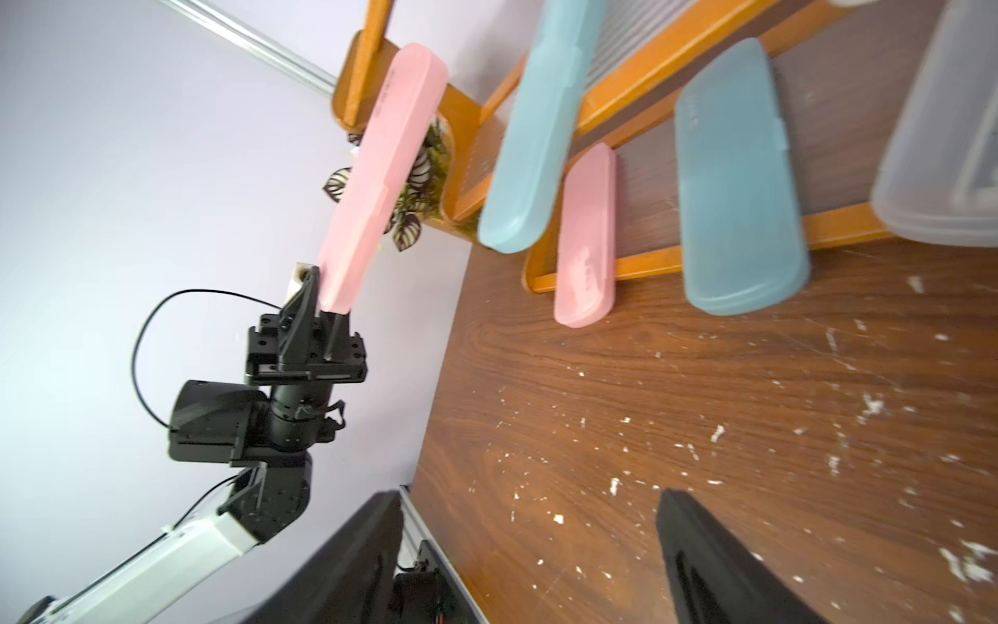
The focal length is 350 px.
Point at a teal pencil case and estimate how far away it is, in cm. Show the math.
Pixel: (746, 265)
Opposite edges: (679, 188), (791, 167)
Size in pixels = √((791 − 679)² + (188 − 167)²) = 114 px
Physical size ≈ 8.0 cm
Depth = focal length × physical size ÷ size in pixels = 350 × 8.0 ÷ 114 = 24.6 cm
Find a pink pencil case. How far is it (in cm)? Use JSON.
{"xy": [410, 96], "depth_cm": 26.7}
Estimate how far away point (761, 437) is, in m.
0.233
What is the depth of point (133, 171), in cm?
59.6
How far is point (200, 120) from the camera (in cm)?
64.6
